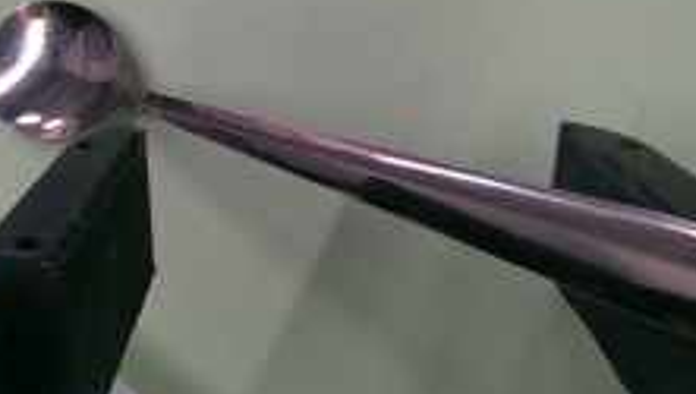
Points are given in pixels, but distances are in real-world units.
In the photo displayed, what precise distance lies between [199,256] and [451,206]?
87 millimetres

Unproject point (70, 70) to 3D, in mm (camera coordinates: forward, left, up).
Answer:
(161, 68, 31)

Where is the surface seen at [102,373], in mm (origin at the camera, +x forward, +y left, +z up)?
(81, 29, -21)

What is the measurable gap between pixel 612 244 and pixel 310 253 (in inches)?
3.08

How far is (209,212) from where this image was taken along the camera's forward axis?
0.149m

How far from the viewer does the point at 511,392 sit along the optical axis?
4.77 inches

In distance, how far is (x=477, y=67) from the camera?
0.134 meters

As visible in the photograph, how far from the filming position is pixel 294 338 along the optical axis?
13.7 centimetres

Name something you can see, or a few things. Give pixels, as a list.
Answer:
- spoon [401,187]

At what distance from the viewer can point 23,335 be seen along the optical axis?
0.223 feet

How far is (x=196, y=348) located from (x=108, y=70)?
0.227ft

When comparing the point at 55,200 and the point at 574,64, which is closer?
the point at 55,200

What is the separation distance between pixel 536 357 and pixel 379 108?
0.179 ft

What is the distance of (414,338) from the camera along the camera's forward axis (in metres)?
0.128

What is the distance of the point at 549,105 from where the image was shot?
12.8 cm

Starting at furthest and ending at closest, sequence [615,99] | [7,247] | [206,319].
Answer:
[206,319], [615,99], [7,247]

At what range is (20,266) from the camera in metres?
0.066

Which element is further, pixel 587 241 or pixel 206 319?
pixel 206 319
